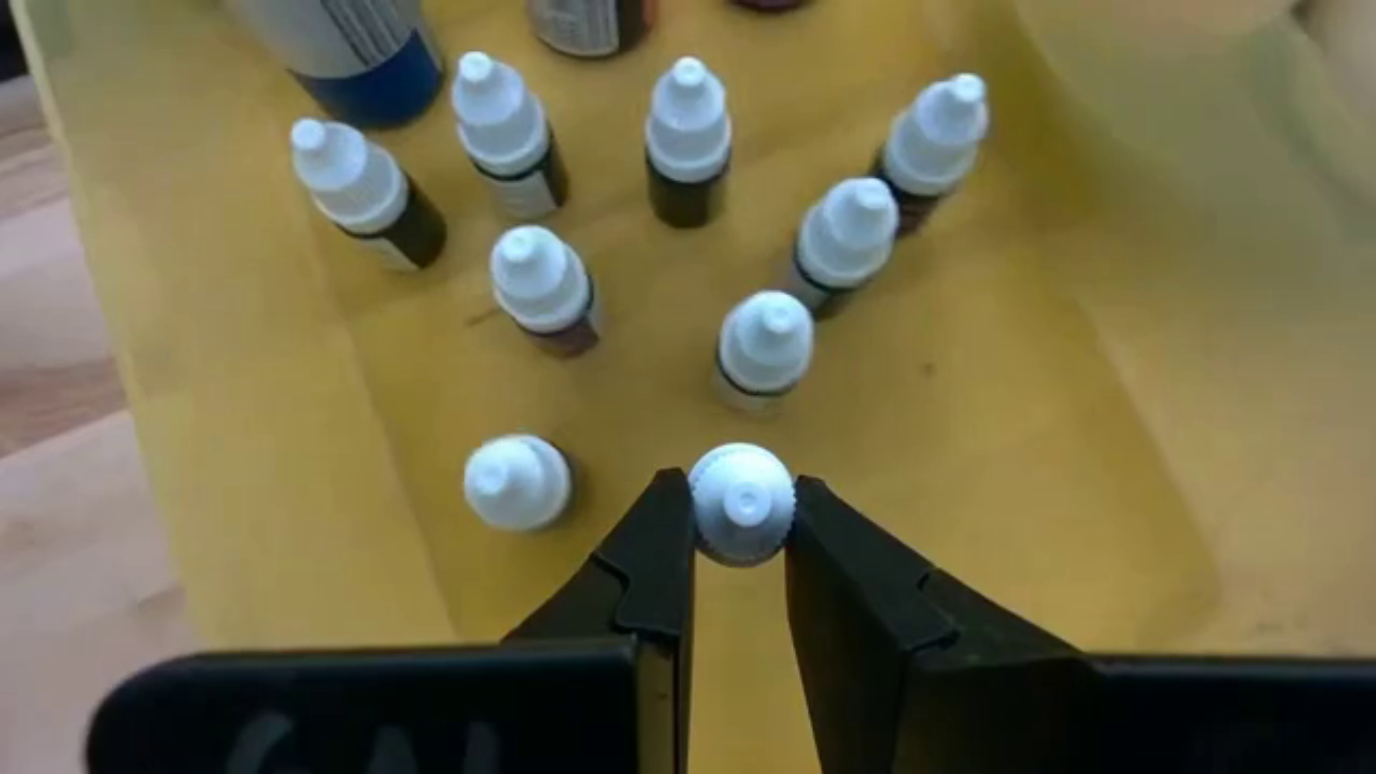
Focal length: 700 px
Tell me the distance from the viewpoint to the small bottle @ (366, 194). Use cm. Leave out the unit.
13
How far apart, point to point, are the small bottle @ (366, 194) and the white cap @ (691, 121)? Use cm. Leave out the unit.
6
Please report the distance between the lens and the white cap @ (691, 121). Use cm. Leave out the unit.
13
